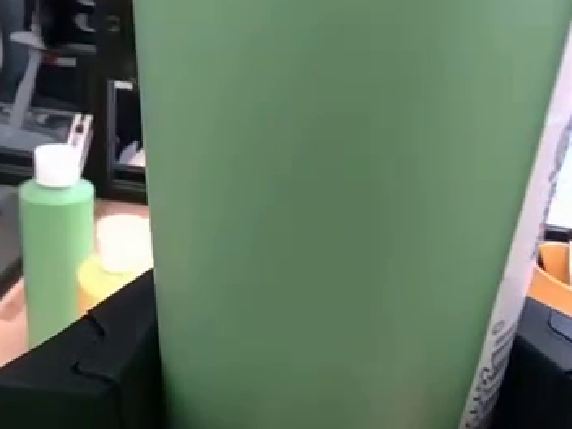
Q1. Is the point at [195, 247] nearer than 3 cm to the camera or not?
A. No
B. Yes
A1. A

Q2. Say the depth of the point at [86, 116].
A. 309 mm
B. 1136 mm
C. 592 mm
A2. C

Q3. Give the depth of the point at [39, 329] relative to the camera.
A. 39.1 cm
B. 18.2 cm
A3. A

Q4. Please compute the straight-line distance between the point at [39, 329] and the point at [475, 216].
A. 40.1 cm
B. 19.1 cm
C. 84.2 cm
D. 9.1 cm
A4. A

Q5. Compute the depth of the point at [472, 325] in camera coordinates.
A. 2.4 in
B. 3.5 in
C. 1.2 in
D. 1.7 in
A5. A

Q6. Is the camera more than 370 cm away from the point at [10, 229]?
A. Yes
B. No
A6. B

